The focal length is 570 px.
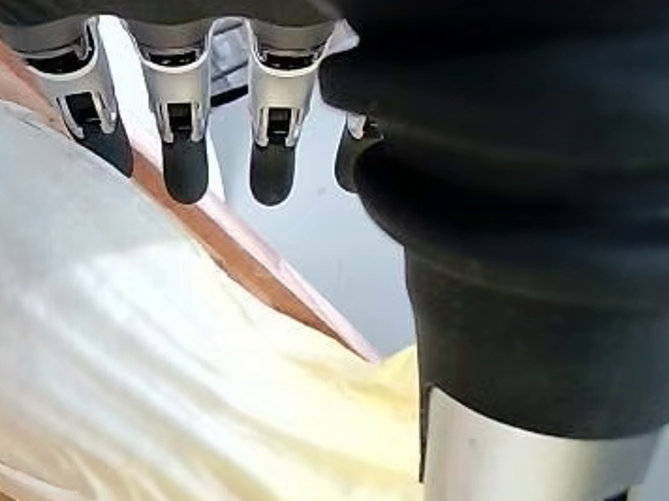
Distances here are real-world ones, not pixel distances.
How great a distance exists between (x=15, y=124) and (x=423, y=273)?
101mm

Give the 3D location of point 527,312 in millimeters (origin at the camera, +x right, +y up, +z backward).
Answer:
(20, -7, -64)

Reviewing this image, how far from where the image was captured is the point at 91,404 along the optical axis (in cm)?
11.4

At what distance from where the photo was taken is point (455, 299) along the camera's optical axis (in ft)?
0.22

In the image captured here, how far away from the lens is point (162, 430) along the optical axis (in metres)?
0.12

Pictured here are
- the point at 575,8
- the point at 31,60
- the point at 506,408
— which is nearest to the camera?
the point at 575,8

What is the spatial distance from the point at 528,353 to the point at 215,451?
0.08m

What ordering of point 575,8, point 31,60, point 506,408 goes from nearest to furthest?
point 575,8
point 506,408
point 31,60

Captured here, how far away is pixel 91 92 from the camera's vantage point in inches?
5.10

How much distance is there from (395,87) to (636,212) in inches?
0.95

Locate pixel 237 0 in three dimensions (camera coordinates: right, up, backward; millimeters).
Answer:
(-14, 34, -82)

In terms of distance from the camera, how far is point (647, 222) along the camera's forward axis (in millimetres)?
57

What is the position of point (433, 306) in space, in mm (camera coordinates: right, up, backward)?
(12, -7, -70)

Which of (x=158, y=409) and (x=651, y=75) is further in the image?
(x=158, y=409)

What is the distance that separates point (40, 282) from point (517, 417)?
0.09 m

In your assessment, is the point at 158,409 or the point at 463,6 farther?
the point at 158,409

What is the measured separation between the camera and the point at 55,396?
0.11 meters

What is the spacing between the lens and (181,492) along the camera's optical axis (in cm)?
11.7

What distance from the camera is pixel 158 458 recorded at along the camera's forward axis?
0.387 ft

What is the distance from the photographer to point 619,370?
0.07 meters

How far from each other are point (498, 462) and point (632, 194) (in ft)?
0.12

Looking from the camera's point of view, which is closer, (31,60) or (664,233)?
(664,233)

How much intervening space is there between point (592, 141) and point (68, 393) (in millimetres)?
104
